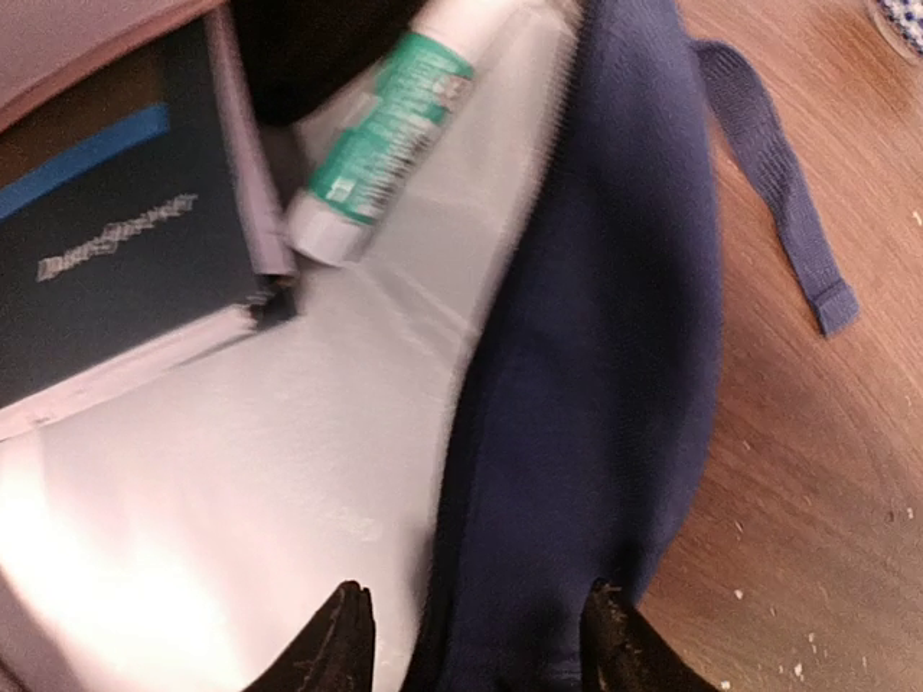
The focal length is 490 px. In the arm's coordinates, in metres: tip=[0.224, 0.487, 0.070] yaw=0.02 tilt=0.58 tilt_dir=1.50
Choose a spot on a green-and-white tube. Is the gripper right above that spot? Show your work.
Green-and-white tube: at (377, 139)
Going straight down, the gripper lands at: (466, 548)
Gap right in the image ≈ -0.023 m
Gap up in the image ≈ 0.111 m
Image right, in the arm's axes = (cos(yaw), sin(yaw)) = (cos(0.02), sin(0.02)) = (1.000, 0.020)
Image up, in the arm's axes = (-sin(yaw), cos(yaw)) = (-0.020, 1.000)
Move = gap right · image right + gap up · image up = -0.023 · (1.000, 0.020) + 0.111 · (-0.020, 1.000) = (-0.025, 0.111) m
Goal = tip + move = (0.224, 0.487) + (-0.025, 0.111) = (0.199, 0.598) m
Distance to move = √((-0.025)² + 0.111²) = 0.114 m
Lined up (within 0.02 m)? 0.114 ≥ 0.02, so no
